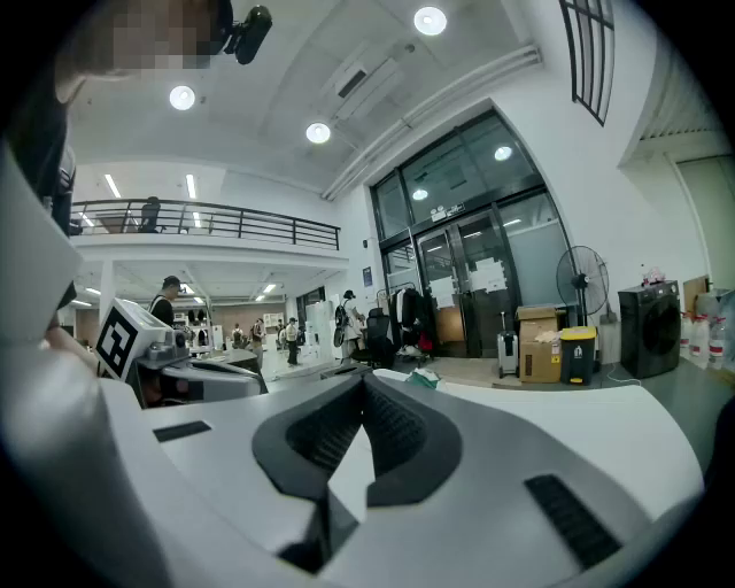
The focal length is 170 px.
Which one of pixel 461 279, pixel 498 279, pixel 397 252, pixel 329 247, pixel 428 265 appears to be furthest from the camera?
pixel 329 247

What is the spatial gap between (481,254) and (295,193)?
473.1 centimetres

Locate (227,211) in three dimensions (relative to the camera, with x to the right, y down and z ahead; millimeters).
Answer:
(-3066, -1726, 3042)

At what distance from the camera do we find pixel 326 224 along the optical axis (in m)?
4.732

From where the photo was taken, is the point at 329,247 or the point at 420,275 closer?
the point at 420,275

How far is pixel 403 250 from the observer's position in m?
3.811

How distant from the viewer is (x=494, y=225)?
2381mm

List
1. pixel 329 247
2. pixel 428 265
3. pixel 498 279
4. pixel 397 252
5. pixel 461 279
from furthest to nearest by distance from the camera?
pixel 329 247
pixel 397 252
pixel 428 265
pixel 461 279
pixel 498 279

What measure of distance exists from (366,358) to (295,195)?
14.714 ft

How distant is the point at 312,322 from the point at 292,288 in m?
1.451

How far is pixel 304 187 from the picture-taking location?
4.412 m

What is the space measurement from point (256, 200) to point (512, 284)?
5474 millimetres

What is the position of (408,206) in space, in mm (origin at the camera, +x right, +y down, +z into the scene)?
(954, -1914, 3683)

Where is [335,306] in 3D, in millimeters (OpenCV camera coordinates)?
(-824, 438, 4602)

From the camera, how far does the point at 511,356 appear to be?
5.379ft

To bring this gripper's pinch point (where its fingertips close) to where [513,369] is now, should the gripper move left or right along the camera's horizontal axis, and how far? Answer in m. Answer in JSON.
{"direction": "right", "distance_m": 1.789}

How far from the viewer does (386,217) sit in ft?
13.987

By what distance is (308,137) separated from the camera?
304.7 cm

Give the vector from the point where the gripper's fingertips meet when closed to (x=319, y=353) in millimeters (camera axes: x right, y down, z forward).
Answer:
(-1419, 1885, 4919)

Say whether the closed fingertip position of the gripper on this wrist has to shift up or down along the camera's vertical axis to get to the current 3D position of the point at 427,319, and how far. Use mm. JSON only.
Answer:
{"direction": "down", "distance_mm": 480}

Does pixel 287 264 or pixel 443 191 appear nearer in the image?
pixel 443 191

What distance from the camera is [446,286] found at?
3074 millimetres

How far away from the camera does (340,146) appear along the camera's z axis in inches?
143.97

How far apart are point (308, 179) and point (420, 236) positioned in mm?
3667

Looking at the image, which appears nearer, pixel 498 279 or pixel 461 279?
pixel 498 279

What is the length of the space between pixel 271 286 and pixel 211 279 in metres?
1.756

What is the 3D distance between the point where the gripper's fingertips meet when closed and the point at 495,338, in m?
3.218
